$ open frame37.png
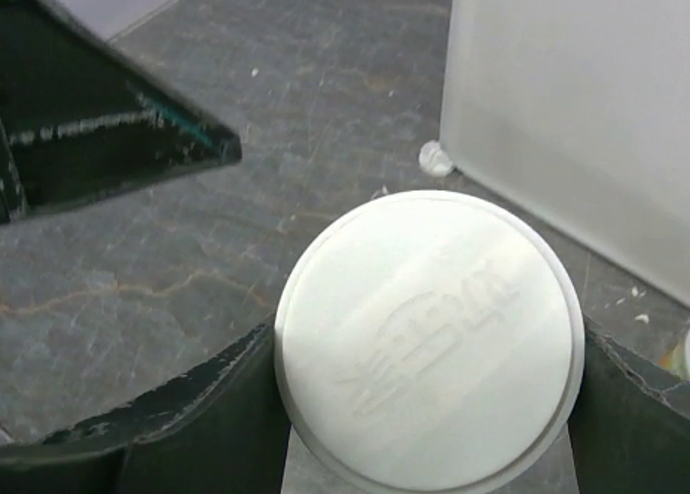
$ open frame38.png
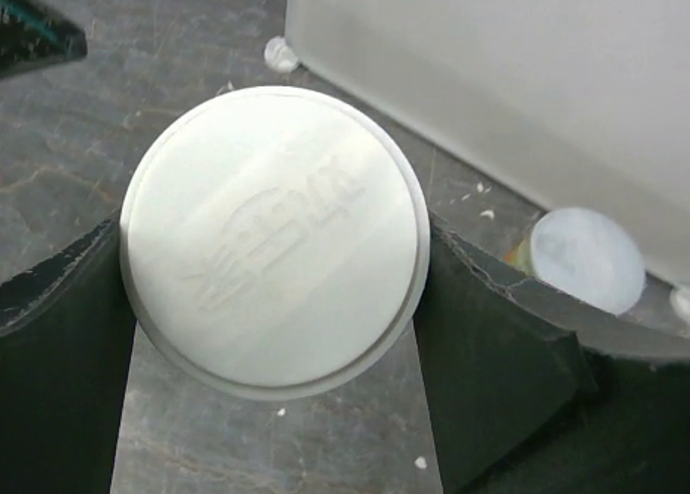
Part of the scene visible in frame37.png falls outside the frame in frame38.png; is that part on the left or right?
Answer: left
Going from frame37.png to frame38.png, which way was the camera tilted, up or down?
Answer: down
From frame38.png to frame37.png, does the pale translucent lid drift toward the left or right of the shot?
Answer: right
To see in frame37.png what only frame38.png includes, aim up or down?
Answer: down
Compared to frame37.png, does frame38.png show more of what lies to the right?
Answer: yes
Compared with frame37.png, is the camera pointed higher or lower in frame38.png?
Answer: lower
